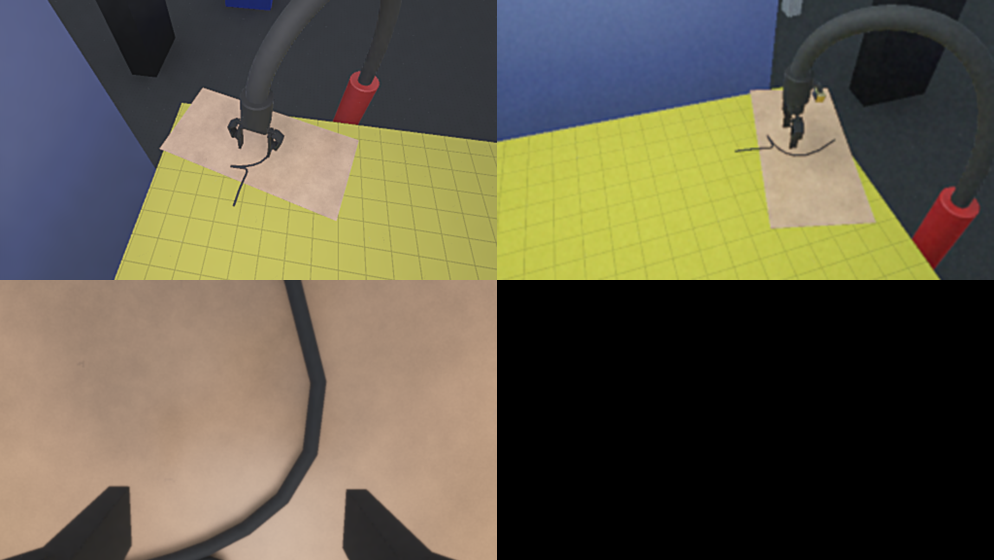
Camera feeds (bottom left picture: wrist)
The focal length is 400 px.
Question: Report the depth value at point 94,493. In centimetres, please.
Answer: Looks like 17.8 cm.

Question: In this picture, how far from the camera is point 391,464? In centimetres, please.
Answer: Depth: 17.7 cm.

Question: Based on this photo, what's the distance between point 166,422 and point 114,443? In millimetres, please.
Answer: 25 mm or so.

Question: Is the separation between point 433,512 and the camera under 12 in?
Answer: Yes.

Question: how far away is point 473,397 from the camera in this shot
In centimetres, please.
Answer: Roughly 17.2 cm from the viewpoint.

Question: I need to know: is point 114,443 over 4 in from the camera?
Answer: Yes.

